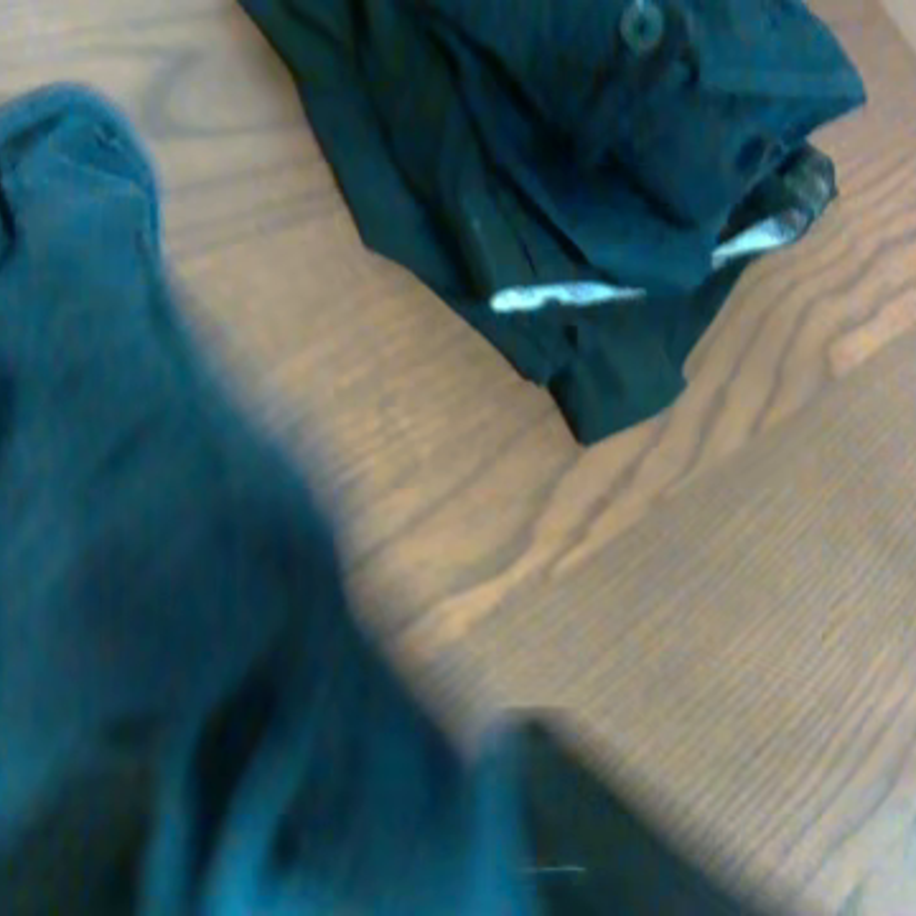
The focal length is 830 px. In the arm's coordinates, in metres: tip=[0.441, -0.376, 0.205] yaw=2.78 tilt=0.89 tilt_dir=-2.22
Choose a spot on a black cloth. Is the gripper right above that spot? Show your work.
Black cloth: at (555, 143)
Spot straight below the gripper: (127, 773)
Error right in the picture ≈ 0.133 m
Error up in the picture ≈ 0.239 m
Picture right, in the arm's axes = (cos(yaw), sin(yaw)) = (cos(2.78), sin(2.78)) = (-0.935, 0.354)
Picture up, in the arm's axes = (-sin(yaw), cos(yaw)) = (-0.354, -0.935)
Move = error right * picture right + error up * picture up = 0.133 * (-0.935, 0.354) + 0.239 * (-0.354, -0.935) = (-0.209, -0.176) m
Target = tip + move = (0.441, -0.376) + (-0.209, -0.176) = (0.232, -0.552) m
Distance to move = sqrt((-0.209)^2 + (-0.176)^2) = 0.273 m
Lined up (within 0.02 m)? 0.273 >= 0.02, so no
